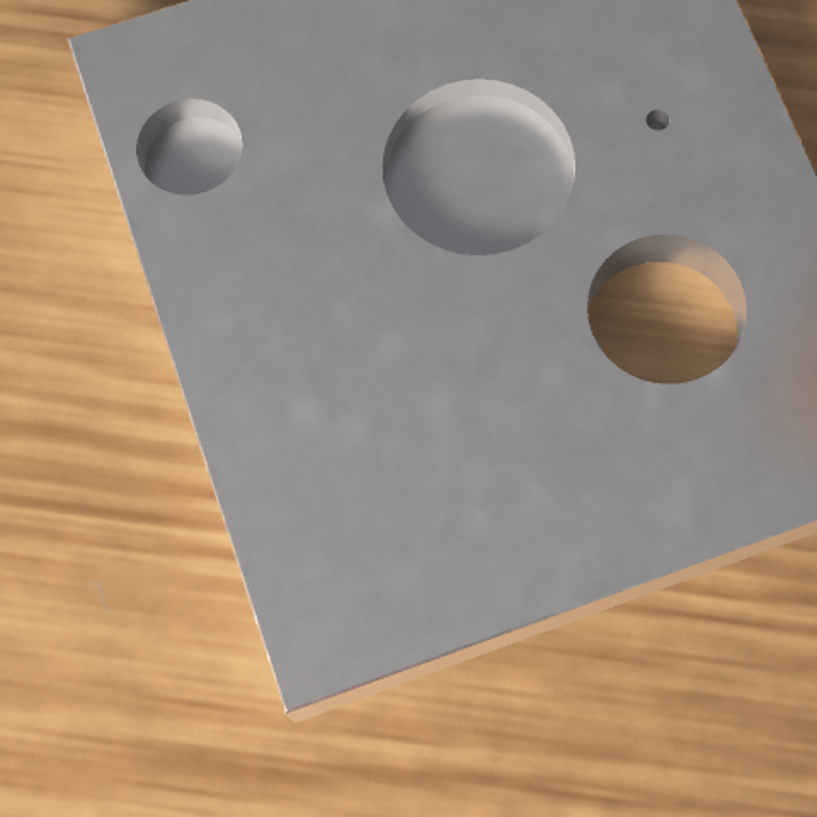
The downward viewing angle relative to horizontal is 73 deg.
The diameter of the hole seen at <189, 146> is 2.2 cm.
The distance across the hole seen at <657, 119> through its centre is 0.5 cm.
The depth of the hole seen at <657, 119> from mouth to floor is 0.6 cm.
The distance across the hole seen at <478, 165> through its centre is 4.0 cm.
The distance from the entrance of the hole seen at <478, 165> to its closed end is 0.7 cm.
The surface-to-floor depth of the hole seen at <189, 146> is 0.9 cm.
